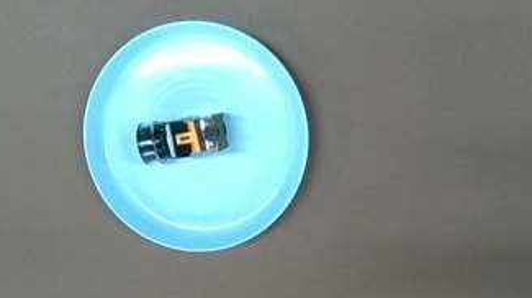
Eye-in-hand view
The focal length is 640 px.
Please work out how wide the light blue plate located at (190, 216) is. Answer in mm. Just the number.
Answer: 186
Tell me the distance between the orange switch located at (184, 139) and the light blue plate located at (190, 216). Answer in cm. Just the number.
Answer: 7.2
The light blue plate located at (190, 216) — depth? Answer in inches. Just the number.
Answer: 20.9
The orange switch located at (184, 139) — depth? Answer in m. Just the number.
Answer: 0.492
